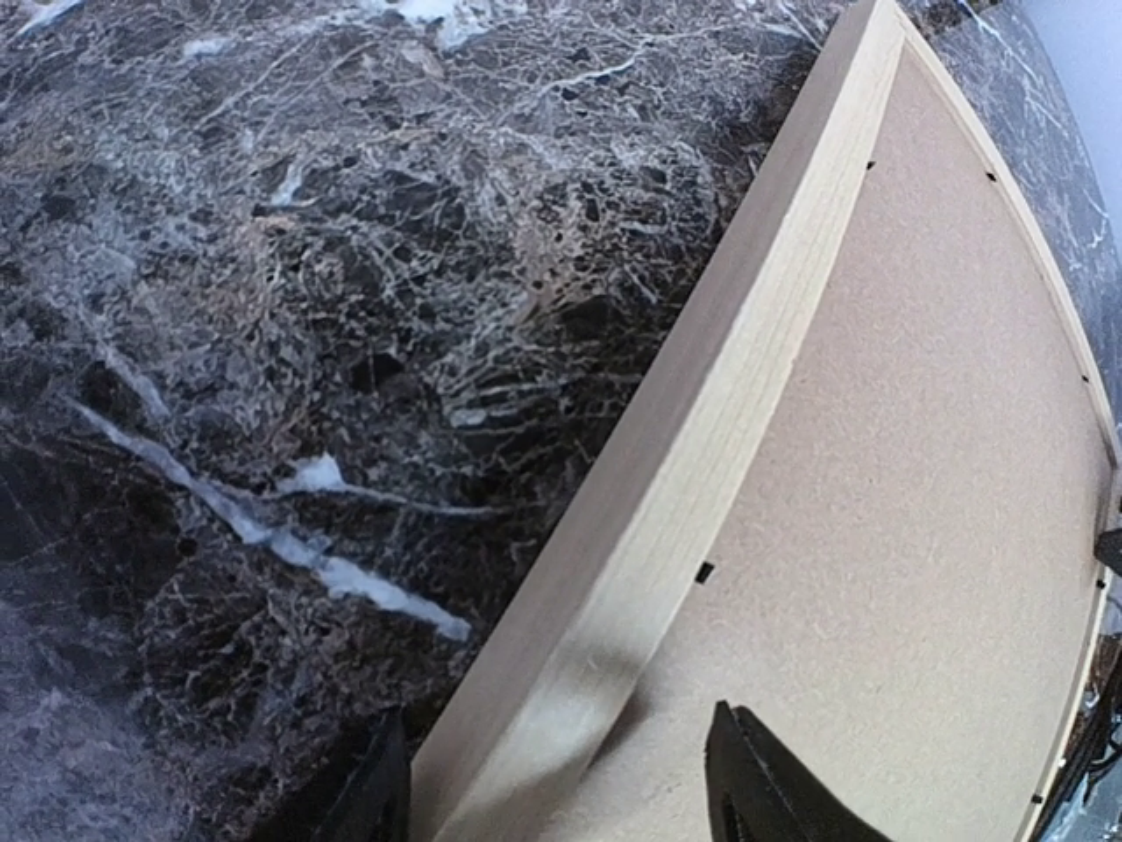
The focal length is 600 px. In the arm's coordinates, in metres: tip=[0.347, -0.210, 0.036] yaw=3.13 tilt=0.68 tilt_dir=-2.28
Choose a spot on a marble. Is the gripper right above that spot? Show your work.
Marble: at (398, 241)
Where the gripper would land: (560, 742)
Offset right in the image ≈ -0.021 m
Offset up in the image ≈ 0.091 m
Image right, in the arm's axes = (cos(yaw), sin(yaw)) = (cos(3.13), sin(3.13)) = (-1.000, 0.012)
Image up, in the arm's axes = (-sin(yaw), cos(yaw)) = (-0.012, -1.000)
Move = offset right * image right + offset up * image up = -0.021 * (-1.000, 0.012) + 0.091 * (-0.012, -1.000) = (0.020, -0.091) m
New position = tip + move = (0.347, -0.210) + (0.020, -0.091) = (0.367, -0.301) m
Length of the move = sqrt(0.020^2 + (-0.091)^2) = 0.093 m
Lined up (within 0.02 m)? 0.093 >= 0.02, so no
